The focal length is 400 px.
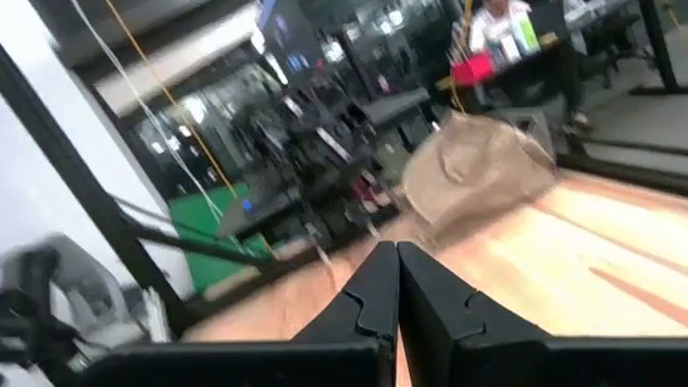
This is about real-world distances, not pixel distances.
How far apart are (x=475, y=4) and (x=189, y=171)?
108.89 inches

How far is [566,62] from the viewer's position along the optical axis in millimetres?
3234

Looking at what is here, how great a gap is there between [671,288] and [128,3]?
12.842ft

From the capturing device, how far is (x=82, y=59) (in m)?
3.33

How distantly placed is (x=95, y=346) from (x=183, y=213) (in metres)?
2.87

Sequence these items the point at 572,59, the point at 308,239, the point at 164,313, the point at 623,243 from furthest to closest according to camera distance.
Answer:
the point at 572,59
the point at 308,239
the point at 164,313
the point at 623,243

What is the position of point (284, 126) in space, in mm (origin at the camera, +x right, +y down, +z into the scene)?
(-87, -100, 591)

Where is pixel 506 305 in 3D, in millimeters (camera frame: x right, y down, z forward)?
(171, 118, 406)

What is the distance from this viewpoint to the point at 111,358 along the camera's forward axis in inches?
1.38

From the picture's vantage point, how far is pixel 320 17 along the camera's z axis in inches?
138.43

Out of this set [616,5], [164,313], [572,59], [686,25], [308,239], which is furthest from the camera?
[686,25]

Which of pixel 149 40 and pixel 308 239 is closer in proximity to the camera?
pixel 308 239

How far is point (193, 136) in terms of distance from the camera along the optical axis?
140.97 inches

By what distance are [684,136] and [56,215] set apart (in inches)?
165.20

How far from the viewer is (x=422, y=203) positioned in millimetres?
644

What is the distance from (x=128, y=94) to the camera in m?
3.47

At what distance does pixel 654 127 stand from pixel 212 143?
3.50m

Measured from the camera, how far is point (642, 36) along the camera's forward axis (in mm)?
3531

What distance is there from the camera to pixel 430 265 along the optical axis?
0.287ft

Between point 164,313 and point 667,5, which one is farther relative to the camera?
point 667,5

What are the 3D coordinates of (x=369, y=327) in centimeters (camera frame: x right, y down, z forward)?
(0.4, 2.1, 6.1)

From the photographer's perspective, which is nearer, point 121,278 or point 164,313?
point 164,313

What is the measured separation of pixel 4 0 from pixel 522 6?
380.6cm
